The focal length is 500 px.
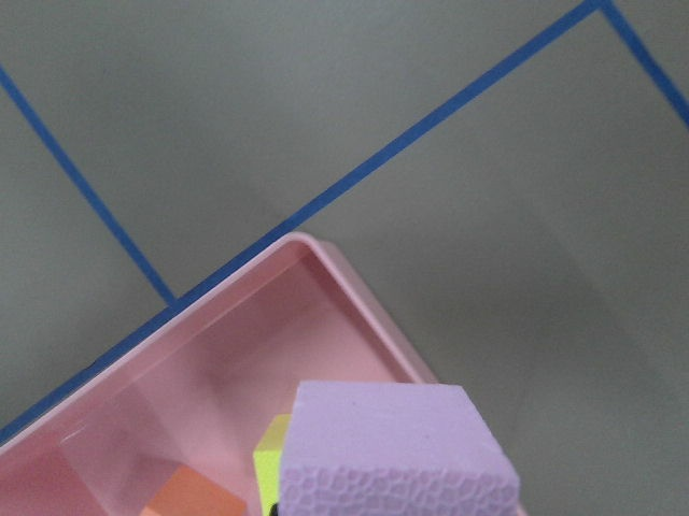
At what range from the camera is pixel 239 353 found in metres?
0.398

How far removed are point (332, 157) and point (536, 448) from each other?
0.882 ft

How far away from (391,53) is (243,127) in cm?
12.3

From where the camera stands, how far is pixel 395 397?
149 millimetres

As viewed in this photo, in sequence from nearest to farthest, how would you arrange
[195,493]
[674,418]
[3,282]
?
[674,418] → [195,493] → [3,282]

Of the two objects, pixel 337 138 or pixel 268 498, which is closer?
pixel 268 498

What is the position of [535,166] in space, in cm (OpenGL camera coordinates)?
(13.7, 6.5, -35.5)

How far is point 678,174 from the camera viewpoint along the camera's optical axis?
1.127 feet

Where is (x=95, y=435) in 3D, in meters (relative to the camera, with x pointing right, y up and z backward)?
(-0.213, -0.154, -0.424)

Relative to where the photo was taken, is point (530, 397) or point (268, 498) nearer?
point (268, 498)

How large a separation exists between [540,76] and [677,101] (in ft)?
0.305

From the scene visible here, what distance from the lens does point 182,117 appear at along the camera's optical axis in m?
0.386

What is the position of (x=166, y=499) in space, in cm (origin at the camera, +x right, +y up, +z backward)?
(-13.4, -18.4, -37.3)

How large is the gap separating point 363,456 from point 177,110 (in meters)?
0.343

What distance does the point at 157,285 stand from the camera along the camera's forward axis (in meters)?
0.403

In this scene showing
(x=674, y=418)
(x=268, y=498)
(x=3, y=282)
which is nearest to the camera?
(x=268, y=498)

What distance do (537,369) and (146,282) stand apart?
0.313m

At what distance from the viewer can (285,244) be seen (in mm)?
284

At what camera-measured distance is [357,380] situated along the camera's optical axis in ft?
1.272

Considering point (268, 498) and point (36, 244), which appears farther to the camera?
point (36, 244)

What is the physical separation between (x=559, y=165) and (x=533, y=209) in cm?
3.5

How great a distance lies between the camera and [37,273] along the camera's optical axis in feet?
1.365

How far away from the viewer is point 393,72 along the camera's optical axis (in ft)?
1.187
